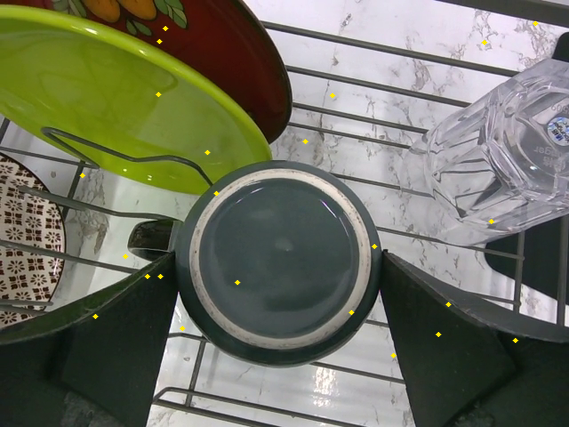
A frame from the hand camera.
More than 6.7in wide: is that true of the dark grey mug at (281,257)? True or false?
false
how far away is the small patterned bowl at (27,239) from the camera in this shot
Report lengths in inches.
~8.3in
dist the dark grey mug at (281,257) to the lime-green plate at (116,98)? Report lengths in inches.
~3.8in
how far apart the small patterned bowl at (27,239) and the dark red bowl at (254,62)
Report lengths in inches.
~7.0in
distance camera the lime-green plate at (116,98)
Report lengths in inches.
~5.7in
